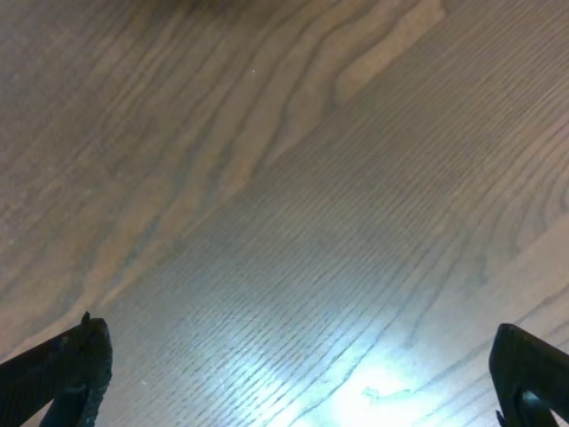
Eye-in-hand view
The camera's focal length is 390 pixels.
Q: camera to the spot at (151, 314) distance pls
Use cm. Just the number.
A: 28.1
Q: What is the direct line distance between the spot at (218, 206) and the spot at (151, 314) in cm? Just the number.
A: 9.2
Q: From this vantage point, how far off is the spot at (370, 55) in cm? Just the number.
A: 26.9
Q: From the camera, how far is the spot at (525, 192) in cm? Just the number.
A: 28.6
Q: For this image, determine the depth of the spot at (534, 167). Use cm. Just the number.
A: 28.4
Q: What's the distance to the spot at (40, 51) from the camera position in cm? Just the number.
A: 25.8
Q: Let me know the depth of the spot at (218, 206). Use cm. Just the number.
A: 27.5
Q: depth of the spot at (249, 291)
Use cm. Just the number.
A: 28.3
